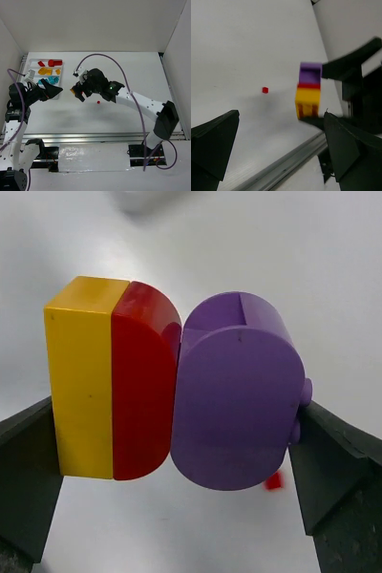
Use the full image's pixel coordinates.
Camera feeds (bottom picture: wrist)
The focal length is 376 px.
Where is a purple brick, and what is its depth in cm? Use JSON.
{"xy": [237, 397], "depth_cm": 11.2}
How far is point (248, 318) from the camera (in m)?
0.110
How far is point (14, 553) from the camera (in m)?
0.098
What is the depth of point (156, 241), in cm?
37.3
